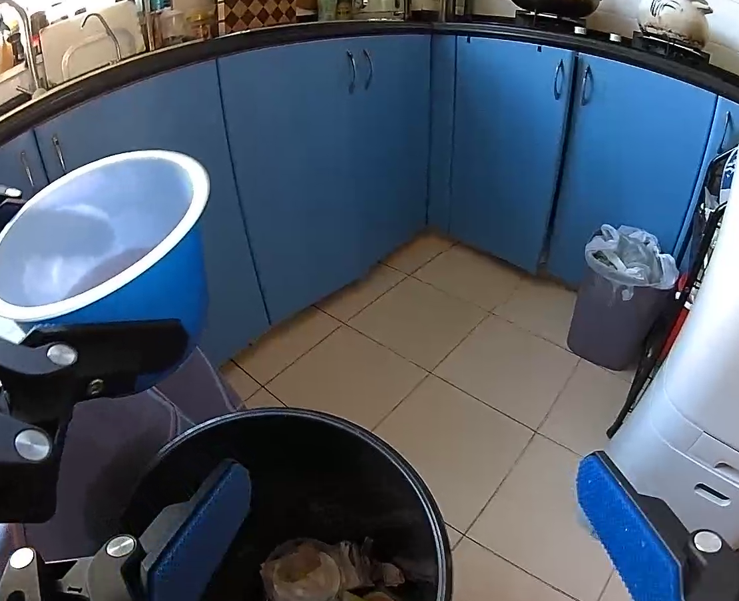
Roughly how far is point column 376, row 190 from point column 554, row 106 in the actual scene?
[A] 38.3 cm
[B] 25.9 cm
[C] 56.5 cm
[D] 17.5 cm
Answer: C
Roughly how far is point column 504, row 132 from point column 637, row 68 in the actual scene?
[A] 63.5 cm
[B] 44.3 cm
[C] 91.0 cm
Answer: B
Roughly how far is point column 124, row 389 from point column 361, row 522 in the actual scene?
[A] 17.1 cm
[B] 31.9 cm
[C] 59.6 cm
Answer: B
Guess how far point column 554, row 106 is from the lens.
[A] 92.1 cm
[B] 335.3 cm
[C] 639.8 cm
[D] 175.8 cm
Answer: A
